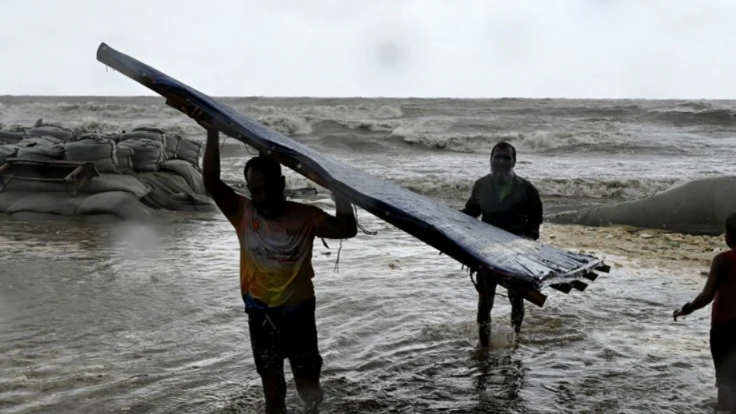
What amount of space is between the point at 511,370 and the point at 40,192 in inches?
336

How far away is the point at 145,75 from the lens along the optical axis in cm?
323

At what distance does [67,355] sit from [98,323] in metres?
0.81

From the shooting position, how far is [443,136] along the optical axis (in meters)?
27.5

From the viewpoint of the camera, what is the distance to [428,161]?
71.7 feet

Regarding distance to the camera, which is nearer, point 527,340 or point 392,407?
point 392,407

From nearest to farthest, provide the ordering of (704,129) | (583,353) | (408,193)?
(408,193) → (583,353) → (704,129)

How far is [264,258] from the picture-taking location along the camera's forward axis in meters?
3.39

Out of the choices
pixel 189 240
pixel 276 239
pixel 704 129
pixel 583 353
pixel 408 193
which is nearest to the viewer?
pixel 276 239

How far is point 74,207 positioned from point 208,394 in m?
7.16

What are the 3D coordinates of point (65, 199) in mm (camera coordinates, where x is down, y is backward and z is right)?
(-110, -10889, -4237)

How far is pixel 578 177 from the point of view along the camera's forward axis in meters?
16.8

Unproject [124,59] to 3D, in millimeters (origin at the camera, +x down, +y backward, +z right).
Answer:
(-637, -3313, -1048)

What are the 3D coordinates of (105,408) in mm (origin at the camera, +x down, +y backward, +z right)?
(1067, -4101, -1387)

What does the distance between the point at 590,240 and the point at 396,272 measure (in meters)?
3.14

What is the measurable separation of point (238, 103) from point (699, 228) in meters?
42.9

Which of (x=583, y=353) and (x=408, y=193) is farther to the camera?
(x=583, y=353)

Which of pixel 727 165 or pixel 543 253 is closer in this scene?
pixel 543 253

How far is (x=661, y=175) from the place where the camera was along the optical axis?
17.6 meters

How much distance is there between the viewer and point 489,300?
17.0 ft

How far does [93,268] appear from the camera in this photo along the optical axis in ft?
25.5

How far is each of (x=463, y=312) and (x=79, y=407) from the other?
310 centimetres

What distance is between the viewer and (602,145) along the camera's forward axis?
24.9 metres
